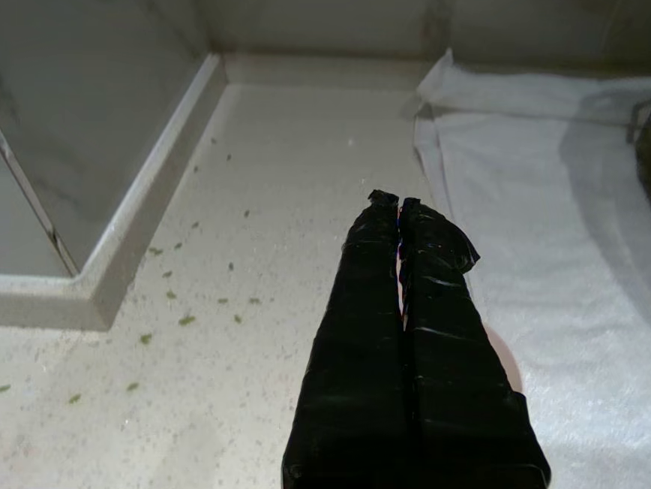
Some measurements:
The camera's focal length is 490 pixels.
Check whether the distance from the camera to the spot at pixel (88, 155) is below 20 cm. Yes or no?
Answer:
No
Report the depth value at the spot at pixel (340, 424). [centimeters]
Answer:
Roughly 7.2 cm from the viewpoint.
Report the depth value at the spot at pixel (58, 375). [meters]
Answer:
I'd say 0.356 m.
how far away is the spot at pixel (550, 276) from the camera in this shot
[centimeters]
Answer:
The depth is 41.0 cm.
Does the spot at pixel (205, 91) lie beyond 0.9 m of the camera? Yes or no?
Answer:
No
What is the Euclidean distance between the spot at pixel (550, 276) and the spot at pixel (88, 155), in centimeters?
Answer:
Around 38.6 cm.
